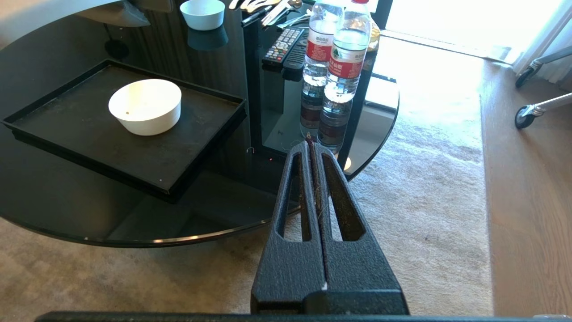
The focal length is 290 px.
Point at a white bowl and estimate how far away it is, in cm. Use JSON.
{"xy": [145, 101], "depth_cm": 54.4}
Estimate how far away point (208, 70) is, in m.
0.66
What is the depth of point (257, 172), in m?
0.46
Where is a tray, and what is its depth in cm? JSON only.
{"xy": [66, 124], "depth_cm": 51.7}
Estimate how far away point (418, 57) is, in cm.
158.1
